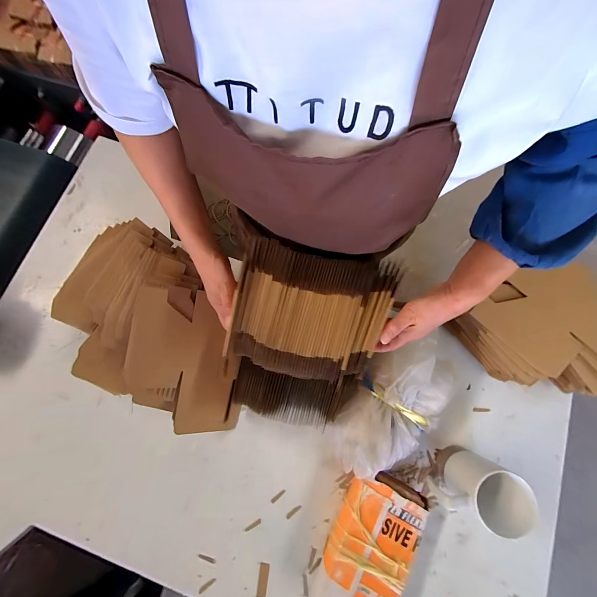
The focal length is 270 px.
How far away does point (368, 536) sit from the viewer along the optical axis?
0.44 metres

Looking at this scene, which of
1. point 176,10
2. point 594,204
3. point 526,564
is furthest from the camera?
point 526,564

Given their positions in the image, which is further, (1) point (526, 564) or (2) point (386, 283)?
(1) point (526, 564)

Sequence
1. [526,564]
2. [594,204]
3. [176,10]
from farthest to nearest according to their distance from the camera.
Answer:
[526,564]
[594,204]
[176,10]

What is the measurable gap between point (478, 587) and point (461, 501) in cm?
23.7

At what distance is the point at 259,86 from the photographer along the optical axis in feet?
0.58

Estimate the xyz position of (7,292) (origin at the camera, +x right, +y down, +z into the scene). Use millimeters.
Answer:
(-659, -14, 609)

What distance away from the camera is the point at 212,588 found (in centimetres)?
46.8

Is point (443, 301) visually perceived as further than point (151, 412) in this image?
No

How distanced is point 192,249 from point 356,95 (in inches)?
11.83

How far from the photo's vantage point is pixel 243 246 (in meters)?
0.55

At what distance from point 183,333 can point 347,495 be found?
41.9 cm

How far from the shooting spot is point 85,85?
287 mm

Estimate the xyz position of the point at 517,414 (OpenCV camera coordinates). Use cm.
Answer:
(43.5, 23.0, 53.4)

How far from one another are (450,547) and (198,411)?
521 millimetres

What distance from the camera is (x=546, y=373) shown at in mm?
471

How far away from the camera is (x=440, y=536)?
0.49 metres

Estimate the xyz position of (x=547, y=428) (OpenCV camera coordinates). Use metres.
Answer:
(0.490, 0.257, 0.530)

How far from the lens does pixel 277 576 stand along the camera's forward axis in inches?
18.61

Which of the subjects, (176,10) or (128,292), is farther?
(128,292)

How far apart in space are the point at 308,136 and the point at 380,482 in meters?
0.53

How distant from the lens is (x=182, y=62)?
17.4cm

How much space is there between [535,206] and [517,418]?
0.45 m
